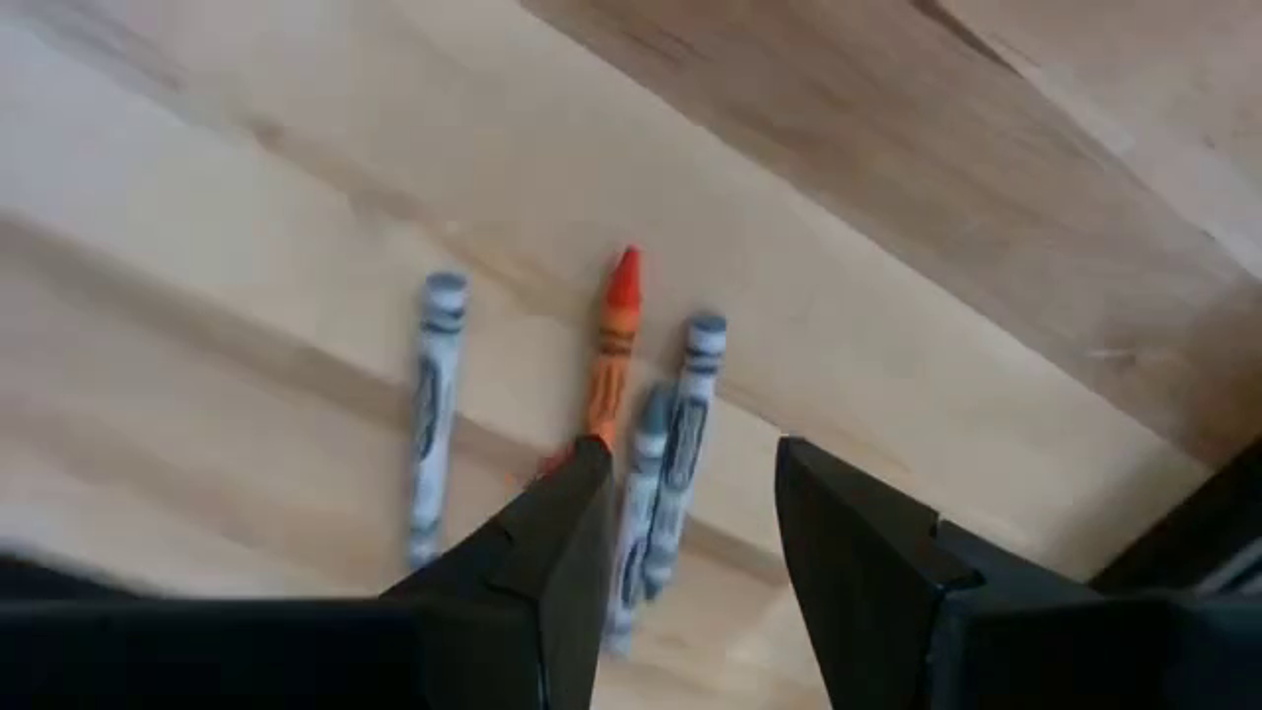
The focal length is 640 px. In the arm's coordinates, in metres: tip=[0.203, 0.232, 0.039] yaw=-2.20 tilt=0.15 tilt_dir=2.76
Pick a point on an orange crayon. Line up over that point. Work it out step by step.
Orange crayon: at (614, 346)
Going straight down, the gripper lands at: (681, 330)
Gap right in the picture ≈ -0.016 m
Gap up in the picture ≈ 0.000 m
Picture right, in the arm's axes = (cos(yaw), sin(yaw)) = (cos(-2.20), sin(-2.20)) = (-0.589, -0.808)
Picture up, in the arm's axes = (-sin(yaw), cos(yaw)) = (0.808, -0.589)
Move = gap right × picture right + gap up × picture up = -0.016 × (-0.589, -0.808) + 0.000 × (0.808, -0.589) = (0.009, 0.013) m
Goal = tip + move = (0.203, 0.232) + (0.009, 0.013) = (0.212, 0.245) m
Distance to move = √(0.009² + 0.013²) = 0.016 m
Lined up before the move (within 0.02 m)? 0.016 < 0.02, so yes
